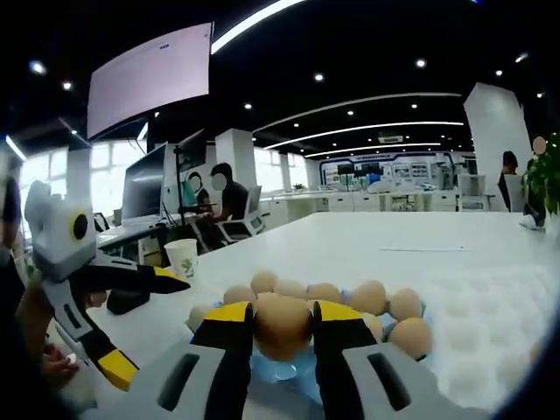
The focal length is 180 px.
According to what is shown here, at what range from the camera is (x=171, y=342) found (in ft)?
0.53

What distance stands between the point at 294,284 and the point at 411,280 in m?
0.21

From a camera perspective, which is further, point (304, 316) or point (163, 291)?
point (163, 291)

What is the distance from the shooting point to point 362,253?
41.0 centimetres

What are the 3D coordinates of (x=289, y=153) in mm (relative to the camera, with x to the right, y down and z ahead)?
(193, -2006, 5617)

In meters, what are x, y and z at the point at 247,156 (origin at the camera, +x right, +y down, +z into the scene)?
(-0.911, -1.542, 4.461)

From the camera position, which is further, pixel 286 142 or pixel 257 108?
pixel 286 142

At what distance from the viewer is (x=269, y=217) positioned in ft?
11.59

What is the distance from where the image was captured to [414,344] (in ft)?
0.30

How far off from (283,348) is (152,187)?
59.2 centimetres

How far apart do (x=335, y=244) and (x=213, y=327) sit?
0.47m

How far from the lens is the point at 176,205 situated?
12.277 ft

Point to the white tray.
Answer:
[490, 324]

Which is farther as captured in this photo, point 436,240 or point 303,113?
point 303,113

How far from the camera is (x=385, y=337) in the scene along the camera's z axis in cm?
11.8

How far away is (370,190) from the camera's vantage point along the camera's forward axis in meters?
2.60

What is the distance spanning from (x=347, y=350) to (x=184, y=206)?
184.3cm

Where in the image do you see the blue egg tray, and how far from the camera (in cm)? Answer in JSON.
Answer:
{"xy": [278, 374], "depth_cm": 10.3}

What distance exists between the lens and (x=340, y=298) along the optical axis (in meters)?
0.18
